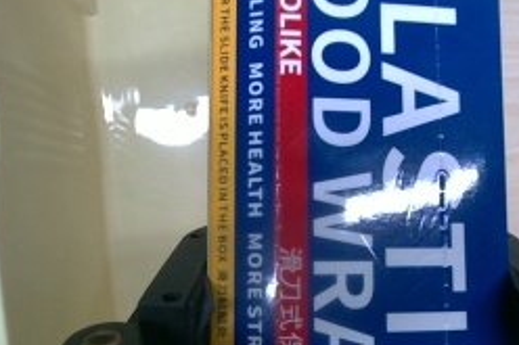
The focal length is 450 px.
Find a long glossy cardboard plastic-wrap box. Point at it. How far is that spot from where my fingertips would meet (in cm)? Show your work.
Where the fingertips would meet: pixel (340, 254), depth ≈ 11.2 cm
Long glossy cardboard plastic-wrap box: pixel (358, 260), depth ≈ 8.1 cm
Ahead = object depth - fingertip depth = 8.1 - 11.2 = -3.1 cm
Right of the fingertips ≈ 0.0 cm
Down from the fingertips ≈ -0.1 cm
Distance = √(ahead² + right² + down²) = √((-3.1)² + 0.0² + (-0.1)²) = 3.1 cm
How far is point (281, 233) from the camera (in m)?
0.081
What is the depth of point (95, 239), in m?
0.319
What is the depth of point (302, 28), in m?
0.085
